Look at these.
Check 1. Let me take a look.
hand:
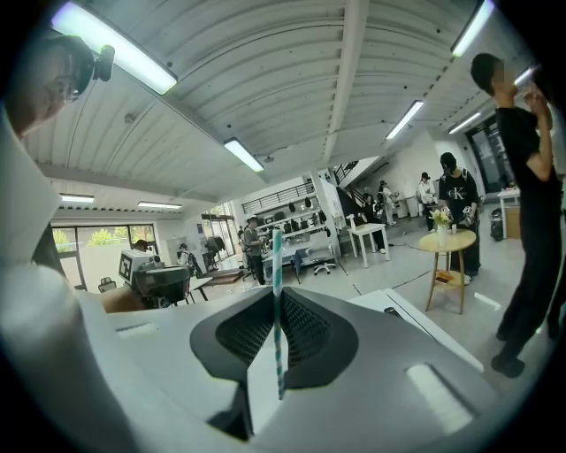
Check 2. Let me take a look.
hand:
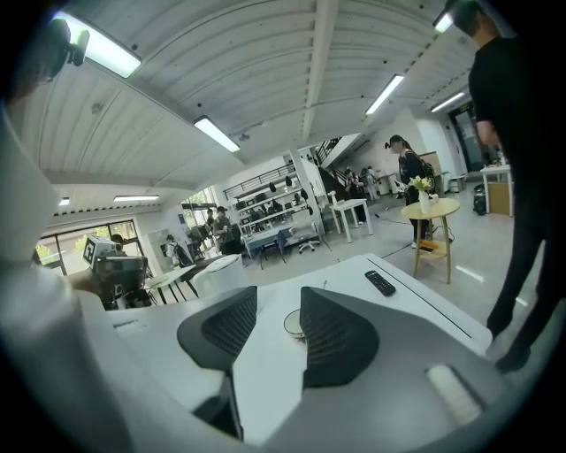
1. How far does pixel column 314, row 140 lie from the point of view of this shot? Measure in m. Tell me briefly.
Pixel column 314, row 140 sits 3.48 m from the camera.
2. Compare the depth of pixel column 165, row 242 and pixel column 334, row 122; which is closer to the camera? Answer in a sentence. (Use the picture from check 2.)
Between pixel column 165, row 242 and pixel column 334, row 122, the one that comes first in depth is pixel column 334, row 122.
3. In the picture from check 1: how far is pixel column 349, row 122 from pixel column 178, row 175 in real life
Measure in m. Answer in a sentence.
Between pixel column 178, row 175 and pixel column 349, row 122, the distance is 3.69 m.
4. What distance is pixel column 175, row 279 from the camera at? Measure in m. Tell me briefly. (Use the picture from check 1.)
Pixel column 175, row 279 sits 0.21 m from the camera.
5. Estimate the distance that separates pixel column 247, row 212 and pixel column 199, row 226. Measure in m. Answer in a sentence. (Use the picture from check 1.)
The Euclidean distance from pixel column 247, row 212 to pixel column 199, row 226 measures 2.00 m.
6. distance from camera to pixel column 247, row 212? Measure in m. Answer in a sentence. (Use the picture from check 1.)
The z-distance from the camera to pixel column 247, row 212 is 4.80 m.
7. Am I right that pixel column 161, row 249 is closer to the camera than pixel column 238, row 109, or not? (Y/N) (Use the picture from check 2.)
N
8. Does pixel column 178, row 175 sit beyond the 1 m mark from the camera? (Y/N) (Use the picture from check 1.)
Y
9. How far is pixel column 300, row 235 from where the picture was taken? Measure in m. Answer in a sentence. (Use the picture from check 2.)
The camera is separated from pixel column 300, row 235 by 2.97 m.
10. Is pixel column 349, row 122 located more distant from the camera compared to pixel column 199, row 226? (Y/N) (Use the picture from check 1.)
N
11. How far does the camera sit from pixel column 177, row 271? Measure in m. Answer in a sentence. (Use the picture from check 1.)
Seen from the camera, pixel column 177, row 271 lies at a depth of 0.21 m.
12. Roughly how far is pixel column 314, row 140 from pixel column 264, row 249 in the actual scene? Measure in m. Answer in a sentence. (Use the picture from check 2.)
Between pixel column 314, row 140 and pixel column 264, row 249, the distance is 3.35 m.
